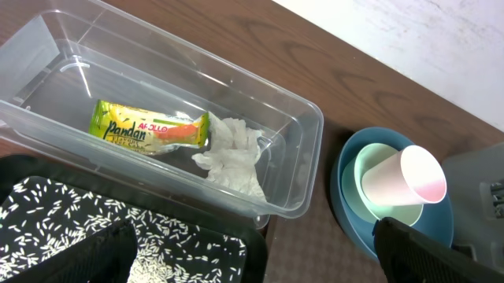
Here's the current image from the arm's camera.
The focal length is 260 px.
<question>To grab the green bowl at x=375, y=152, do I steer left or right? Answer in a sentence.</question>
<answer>From the hand's current position, the green bowl is to the right.</answer>
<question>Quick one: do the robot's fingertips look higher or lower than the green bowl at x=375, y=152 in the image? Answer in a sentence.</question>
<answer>In the image, the robot's fingertips appear lower than the green bowl at x=375, y=152.</answer>
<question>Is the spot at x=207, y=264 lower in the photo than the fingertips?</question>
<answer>Yes.</answer>
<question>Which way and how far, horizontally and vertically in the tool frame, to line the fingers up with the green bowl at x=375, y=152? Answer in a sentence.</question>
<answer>In the gripper's frame, pointing the fingers straight at the green bowl at x=375, y=152 calls for a shift of 176 millimeters right and 105 millimeters down.</answer>
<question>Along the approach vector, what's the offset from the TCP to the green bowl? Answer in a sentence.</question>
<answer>Depth-wise, along the approach, the green bowl lies in front of the fingers by 255 millimeters.</answer>
